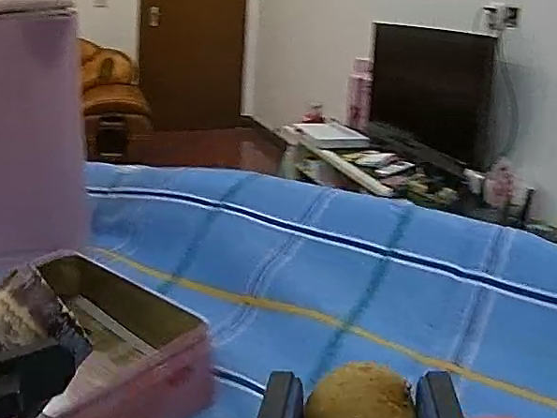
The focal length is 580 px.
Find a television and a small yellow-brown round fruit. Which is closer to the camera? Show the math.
Television: at (432, 79), depth ≈ 197.3 cm
Small yellow-brown round fruit: at (359, 413), depth ≈ 10.9 cm
Compare the depths: 10.9 < 197.3
Answer: small yellow-brown round fruit
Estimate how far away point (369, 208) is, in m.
0.46
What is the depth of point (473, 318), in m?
0.38
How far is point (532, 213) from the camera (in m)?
1.76
